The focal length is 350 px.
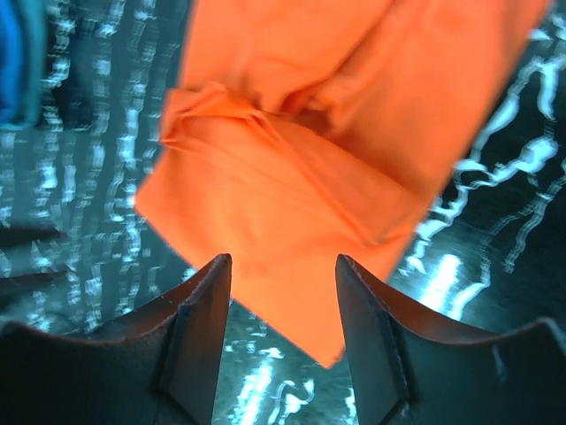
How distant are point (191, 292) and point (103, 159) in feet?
1.231

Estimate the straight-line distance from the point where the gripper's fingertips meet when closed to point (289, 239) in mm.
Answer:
119

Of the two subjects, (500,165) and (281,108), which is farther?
(281,108)

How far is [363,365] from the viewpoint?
0.326 ft

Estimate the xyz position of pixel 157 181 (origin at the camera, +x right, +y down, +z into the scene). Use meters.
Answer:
(-0.122, -0.033, 0.327)

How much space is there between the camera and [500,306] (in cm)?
21.3

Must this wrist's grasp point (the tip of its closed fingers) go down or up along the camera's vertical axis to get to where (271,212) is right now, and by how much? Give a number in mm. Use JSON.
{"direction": "up", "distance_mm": 23}

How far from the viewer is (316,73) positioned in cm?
23.4

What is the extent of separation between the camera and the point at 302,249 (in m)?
0.264

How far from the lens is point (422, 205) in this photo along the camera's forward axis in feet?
0.729

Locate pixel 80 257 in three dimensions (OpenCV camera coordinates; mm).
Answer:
(-282, 56, 471)

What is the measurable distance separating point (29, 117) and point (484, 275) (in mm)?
573

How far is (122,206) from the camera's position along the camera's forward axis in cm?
40.4

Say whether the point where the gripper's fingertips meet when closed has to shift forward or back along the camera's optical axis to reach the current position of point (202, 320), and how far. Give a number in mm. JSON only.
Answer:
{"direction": "back", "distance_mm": 50}

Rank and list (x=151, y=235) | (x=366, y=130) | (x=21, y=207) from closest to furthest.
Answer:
(x=366, y=130)
(x=151, y=235)
(x=21, y=207)

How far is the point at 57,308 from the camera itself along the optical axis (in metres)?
0.533

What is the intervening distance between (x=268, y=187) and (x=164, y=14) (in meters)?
0.206

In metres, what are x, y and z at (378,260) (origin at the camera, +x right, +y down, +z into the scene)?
(0.062, 0.030, 0.235)

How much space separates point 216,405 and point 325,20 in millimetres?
374

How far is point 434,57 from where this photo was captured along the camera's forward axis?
0.211 m

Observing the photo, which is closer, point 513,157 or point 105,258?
point 513,157

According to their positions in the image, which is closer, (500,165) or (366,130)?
(500,165)

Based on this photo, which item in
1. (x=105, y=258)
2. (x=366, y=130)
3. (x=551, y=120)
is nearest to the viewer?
(x=551, y=120)

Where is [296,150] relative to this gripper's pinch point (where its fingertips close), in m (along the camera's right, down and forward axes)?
(0.008, -0.059, 0.064)

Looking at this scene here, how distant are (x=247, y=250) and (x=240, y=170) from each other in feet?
0.216

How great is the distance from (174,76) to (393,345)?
1.085 feet

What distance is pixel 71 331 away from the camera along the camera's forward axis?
0.519 m
